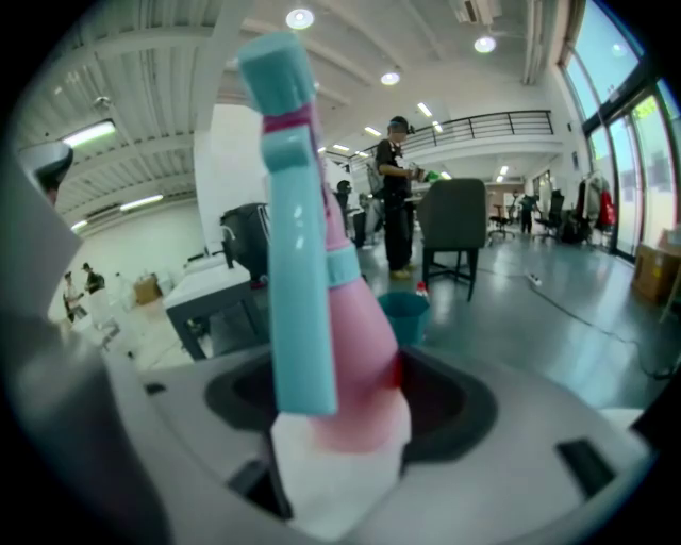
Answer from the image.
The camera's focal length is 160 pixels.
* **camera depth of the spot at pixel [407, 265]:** 5.6 ft
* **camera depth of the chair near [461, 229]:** 2.5 ft
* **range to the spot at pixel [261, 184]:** 9.2 ft
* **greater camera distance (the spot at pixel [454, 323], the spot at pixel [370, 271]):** The spot at pixel [370, 271]
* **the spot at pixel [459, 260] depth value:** 3.9 ft
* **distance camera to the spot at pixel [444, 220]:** 2.6 ft
